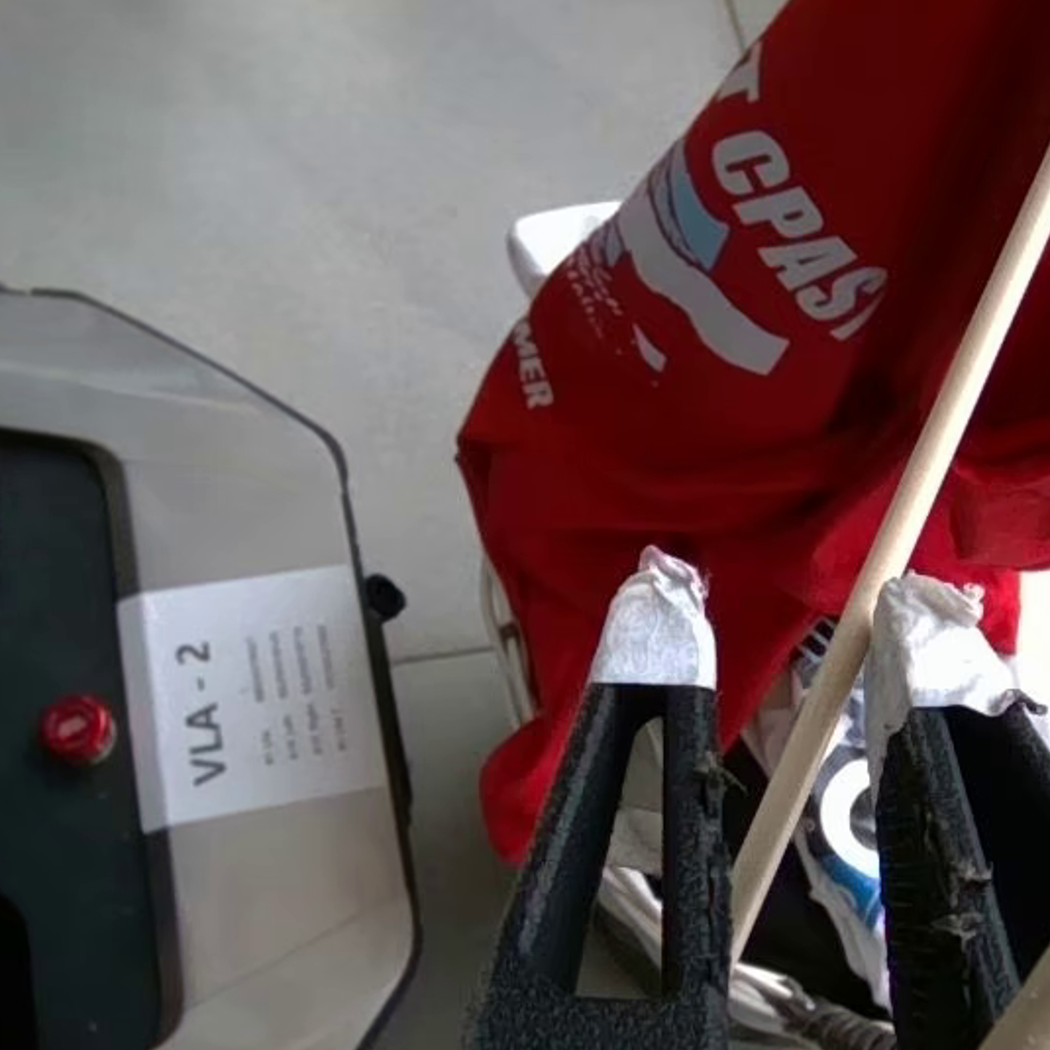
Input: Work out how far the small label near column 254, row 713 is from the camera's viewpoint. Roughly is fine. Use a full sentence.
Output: The z-distance from the camera to the small label near column 254, row 713 is 54 cm.
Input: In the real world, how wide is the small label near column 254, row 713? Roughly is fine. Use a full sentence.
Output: The width across the small label near column 254, row 713 works out to 10 cm.
